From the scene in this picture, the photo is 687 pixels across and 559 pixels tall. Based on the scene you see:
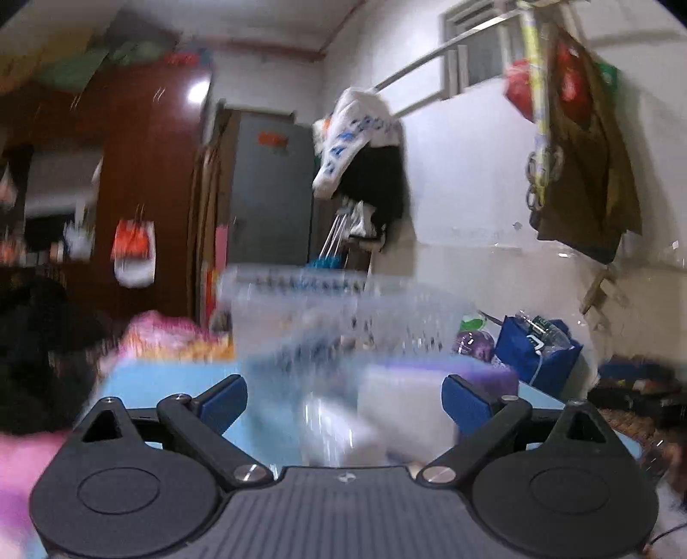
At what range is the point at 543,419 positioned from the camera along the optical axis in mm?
79

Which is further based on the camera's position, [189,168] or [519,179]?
[189,168]

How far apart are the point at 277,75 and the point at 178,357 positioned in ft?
9.484

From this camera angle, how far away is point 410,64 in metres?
1.121

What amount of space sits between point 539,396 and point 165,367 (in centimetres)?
53.5

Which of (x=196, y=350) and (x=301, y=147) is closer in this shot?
(x=196, y=350)

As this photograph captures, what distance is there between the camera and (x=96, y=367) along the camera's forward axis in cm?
86.3

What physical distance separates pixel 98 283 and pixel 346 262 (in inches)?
73.45

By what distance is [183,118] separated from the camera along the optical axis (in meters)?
1.881

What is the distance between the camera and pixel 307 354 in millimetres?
288

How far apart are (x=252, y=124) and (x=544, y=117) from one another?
2513mm

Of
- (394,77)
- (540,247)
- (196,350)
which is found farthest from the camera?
(394,77)

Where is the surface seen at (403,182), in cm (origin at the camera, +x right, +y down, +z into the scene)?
(30.3, -62.1, 150.4)

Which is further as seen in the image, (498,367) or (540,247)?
(540,247)

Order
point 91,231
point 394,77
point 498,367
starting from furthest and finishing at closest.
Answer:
point 91,231
point 394,77
point 498,367

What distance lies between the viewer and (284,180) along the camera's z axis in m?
2.626

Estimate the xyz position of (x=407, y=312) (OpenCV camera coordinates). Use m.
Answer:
(0.062, 0.006, 0.302)

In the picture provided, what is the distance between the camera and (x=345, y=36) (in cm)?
211.2

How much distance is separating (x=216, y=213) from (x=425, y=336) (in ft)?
8.593

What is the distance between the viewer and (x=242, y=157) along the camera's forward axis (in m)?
2.416

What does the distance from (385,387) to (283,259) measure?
8.739 ft

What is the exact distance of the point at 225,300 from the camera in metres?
0.264

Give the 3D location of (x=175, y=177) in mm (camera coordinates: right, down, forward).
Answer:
(-1234, -947, 1983)
